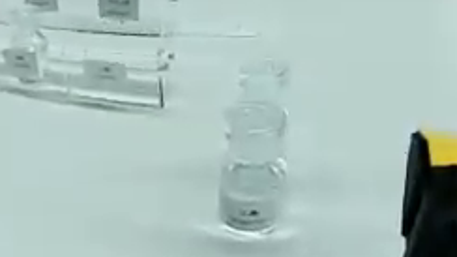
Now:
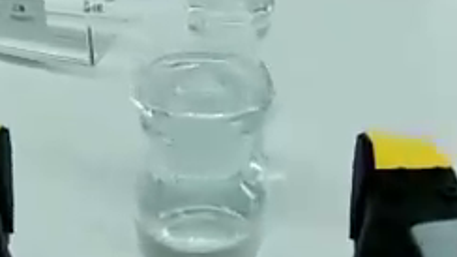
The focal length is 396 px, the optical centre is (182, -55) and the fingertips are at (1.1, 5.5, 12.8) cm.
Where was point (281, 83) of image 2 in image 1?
[300, 114]
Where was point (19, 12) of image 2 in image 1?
[104, 72]
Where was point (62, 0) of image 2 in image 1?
[136, 60]
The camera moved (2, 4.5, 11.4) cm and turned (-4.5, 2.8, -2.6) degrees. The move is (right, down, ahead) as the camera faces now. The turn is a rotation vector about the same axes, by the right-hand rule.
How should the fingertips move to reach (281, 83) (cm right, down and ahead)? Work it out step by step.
Match in image 1: (300, 114)
Lens distortion: too large to triangulate
Depth ~ 26.1 cm
Right of the camera ~ 7.0 cm
Down from the camera ~ 9.7 cm
Offset = (right, down, depth) - fingertips = (7.0, 9.7, 26.1) - (1.1, 5.5, 12.8) = (5.9, 4.2, 13.3) cm
Would the fingertips close on that exact spot? no
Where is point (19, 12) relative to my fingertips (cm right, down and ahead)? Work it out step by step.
Match in image 1: (104, 72)
Lens distortion: too large to triangulate
Depth ~ 29.0 cm
Right of the camera ~ -12.8 cm
Down from the camera ~ 5.2 cm
Offset = (right, down, depth) - fingertips = (-12.8, 5.2, 29.0) - (1.1, 5.5, 12.8) = (-13.9, -0.3, 16.2) cm
Would the fingertips close on that exact spot? no
